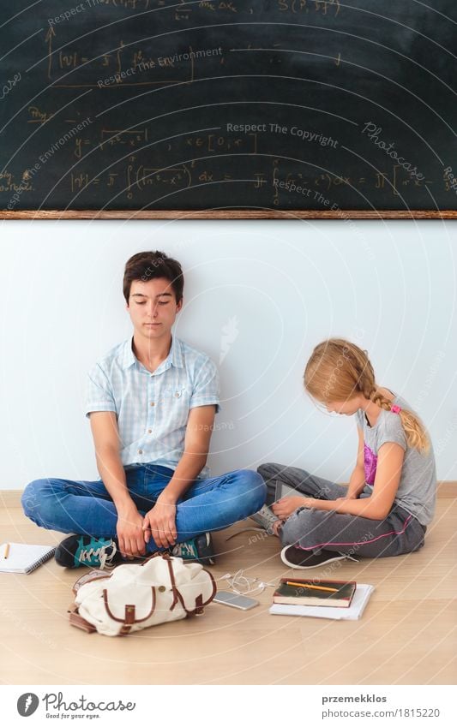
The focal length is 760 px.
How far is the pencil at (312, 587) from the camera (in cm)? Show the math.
Opposite edges: (285, 582), (339, 590)
True span across the view ~ 13.3 cm
Span in pixels = sqrt((339 - 285)**2 + (590 - 582)**2) = 55 px
Distance = focal length * true span / span in pixels = 760 * 13.3 / 55 = 183.8 cm
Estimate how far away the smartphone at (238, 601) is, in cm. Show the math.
Opposite edges: (215, 595), (257, 606)
True span across the view ~ 10.4 cm
Span in pixels = sqrt((257 - 215)**2 + (606 - 595)**2) = 43 px
Distance = focal length * true span / span in pixels = 760 * 10.4 / 43 = 183.8 cm
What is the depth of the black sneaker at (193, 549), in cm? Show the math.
Opposite edges: (171, 551), (214, 551)
True span across the view ~ 11.4 cm
Span in pixels = 214 - 171 = 43 px
Distance = focal length * true span / span in pixels = 760 * 11.4 / 43 = 201.5 cm
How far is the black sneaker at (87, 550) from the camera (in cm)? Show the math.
Opposite edges: (54, 557), (120, 554)
True span across the view ~ 18.0 cm
Span in pixels = sqrt((120 - 54)**2 + (557 - 554)**2) = 66 px
Distance = focal length * true span / span in pixels = 760 * 18.0 / 66 = 207.3 cm
